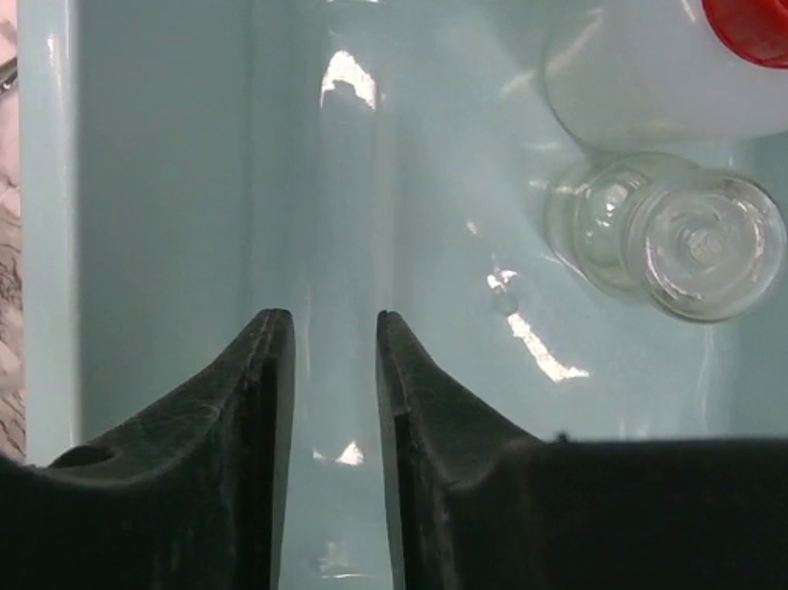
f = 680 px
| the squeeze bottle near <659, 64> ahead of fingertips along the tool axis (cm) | 3.8 |
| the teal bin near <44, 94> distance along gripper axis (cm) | 1.2 |
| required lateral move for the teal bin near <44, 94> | left |
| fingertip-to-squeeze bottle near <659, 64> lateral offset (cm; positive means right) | 6.9 |
